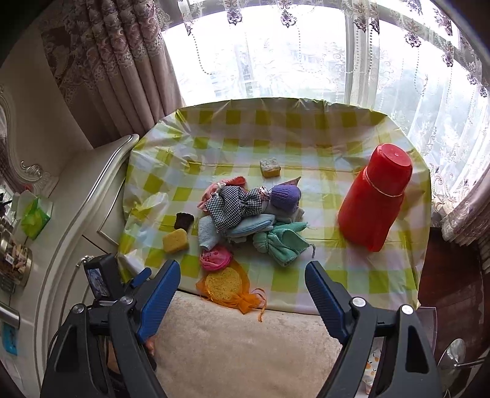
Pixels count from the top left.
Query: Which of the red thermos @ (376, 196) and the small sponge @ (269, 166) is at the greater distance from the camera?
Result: Looks like the small sponge.
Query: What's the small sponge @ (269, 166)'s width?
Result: Somewhere near 6.0 centimeters.
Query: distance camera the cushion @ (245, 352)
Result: The cushion @ (245, 352) sits about 24.5 centimeters away.
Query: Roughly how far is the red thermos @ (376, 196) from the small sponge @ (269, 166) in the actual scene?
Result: Close to 33.0 centimeters.
